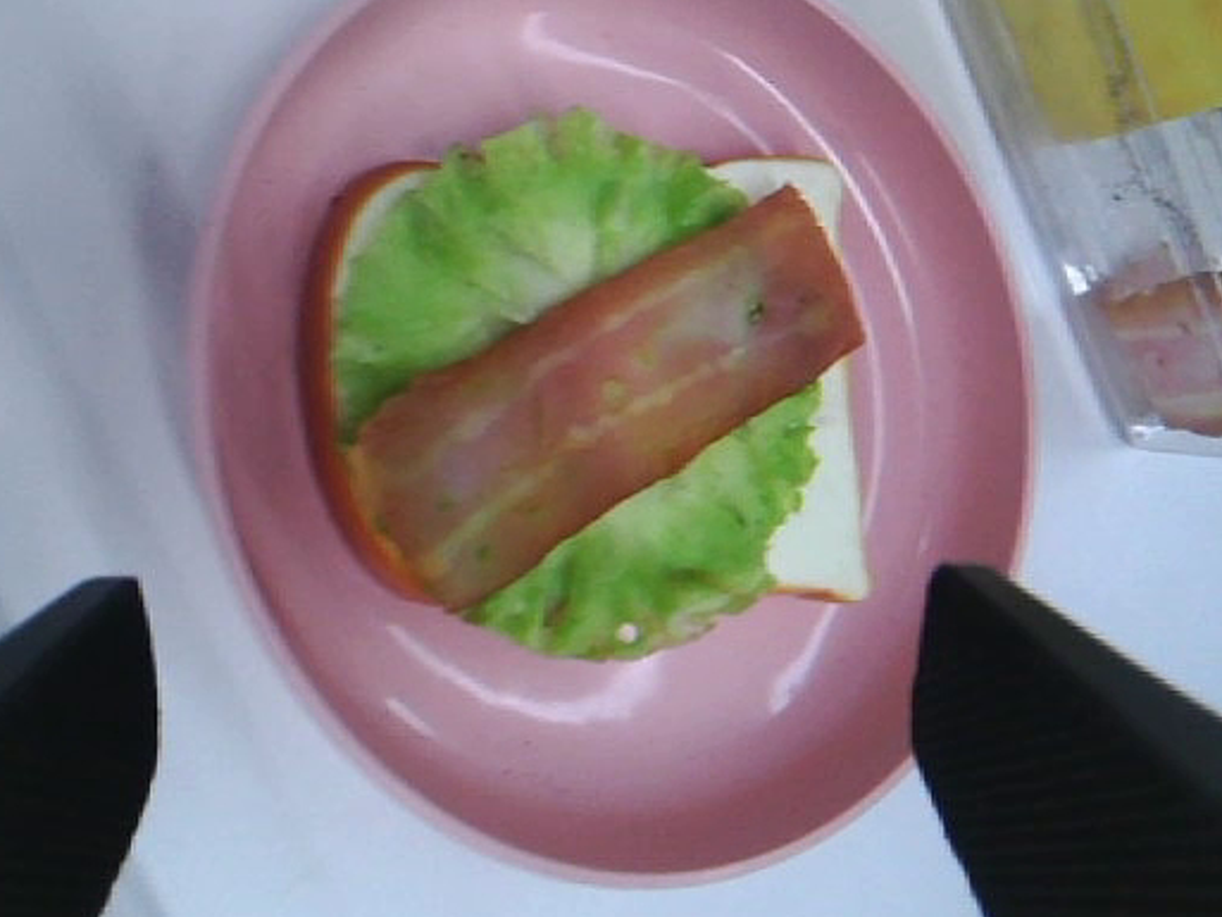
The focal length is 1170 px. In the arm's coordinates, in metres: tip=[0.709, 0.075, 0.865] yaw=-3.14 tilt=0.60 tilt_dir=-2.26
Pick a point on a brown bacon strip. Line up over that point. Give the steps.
Brown bacon strip: at (611, 396)
Going straight down, the gripper lands at: (269, 552)
Offset right in the image ~ 0.067 m
Offset up in the image ~ 0.032 m
Image right, in the arm's axes = (cos(yaw), sin(yaw)) = (cos(-3.14), sin(-3.14)) = (-1.000, -0.002)
Image up, in the arm's axes = (-sin(yaw), cos(yaw)) = (0.002, -1.000)
Move = offset right * image right + offset up * image up = 0.067 * (-1.000, -0.002) + 0.032 * (0.002, -1.000) = (-0.067, -0.032) m
Goal = tip + move = (0.709, 0.075) + (-0.067, -0.032) = (0.642, 0.043) m
Length of the move = sqrt((-0.067)**2 + (-0.032)**2) = 0.074 m
Already lined up (within 0.02 m)? 0.074 >= 0.02, so no
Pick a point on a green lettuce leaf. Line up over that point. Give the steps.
Green lettuce leaf: at (494, 244)
Going straight down, the gripper lands at: (269, 552)
Offset right in the image ~ 0.043 m
Offset up in the image ~ 0.064 m
Image right, in the arm's axes = (cos(yaw), sin(yaw)) = (cos(-3.14), sin(-3.14)) = (-1.000, -0.002)
Image up, in the arm's axes = (-sin(yaw), cos(yaw)) = (0.002, -1.000)
Move = offset right * image right + offset up * image up = 0.043 * (-1.000, -0.002) + 0.064 * (0.002, -1.000) = (-0.043, -0.064) m
Goal = tip + move = (0.709, 0.075) + (-0.043, -0.064) = (0.666, 0.011) m
Length of the move = sqrt((-0.043)**2 + (-0.064)**2) = 0.077 m
Already lined up (within 0.02 m)? 0.077 >= 0.02, so no
